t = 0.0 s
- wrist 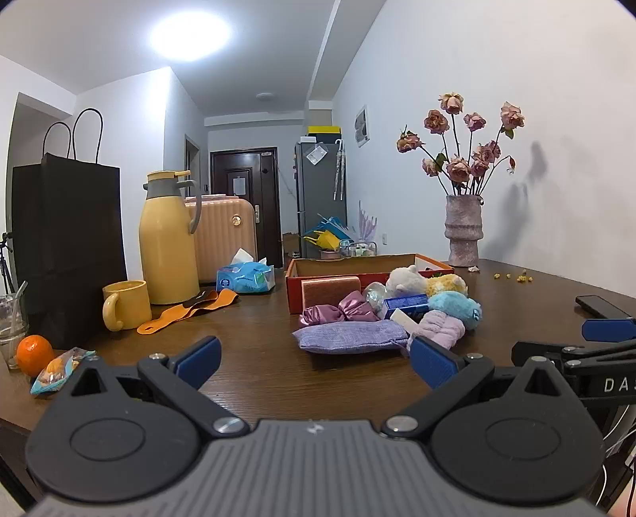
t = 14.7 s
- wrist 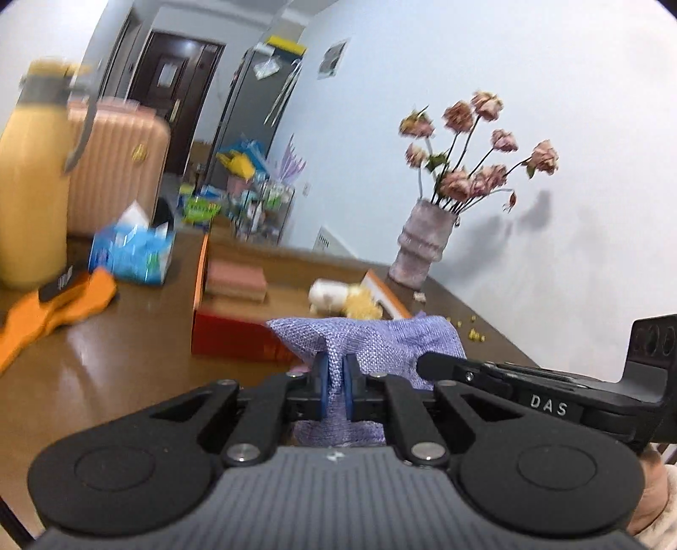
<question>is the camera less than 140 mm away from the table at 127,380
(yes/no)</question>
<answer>no</answer>
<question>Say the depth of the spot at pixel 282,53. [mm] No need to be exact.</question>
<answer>approx. 2499 mm</answer>
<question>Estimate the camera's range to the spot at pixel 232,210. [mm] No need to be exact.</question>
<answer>approx. 2574 mm</answer>
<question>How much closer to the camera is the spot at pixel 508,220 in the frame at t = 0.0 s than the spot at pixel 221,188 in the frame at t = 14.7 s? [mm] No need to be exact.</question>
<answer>1995 mm</answer>
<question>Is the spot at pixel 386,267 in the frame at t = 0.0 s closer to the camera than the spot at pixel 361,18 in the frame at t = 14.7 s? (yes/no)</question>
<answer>yes</answer>
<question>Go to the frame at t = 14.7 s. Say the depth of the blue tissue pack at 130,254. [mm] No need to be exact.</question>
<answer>approx. 406 mm</answer>
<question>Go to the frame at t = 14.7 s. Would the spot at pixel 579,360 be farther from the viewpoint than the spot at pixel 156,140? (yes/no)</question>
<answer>yes</answer>
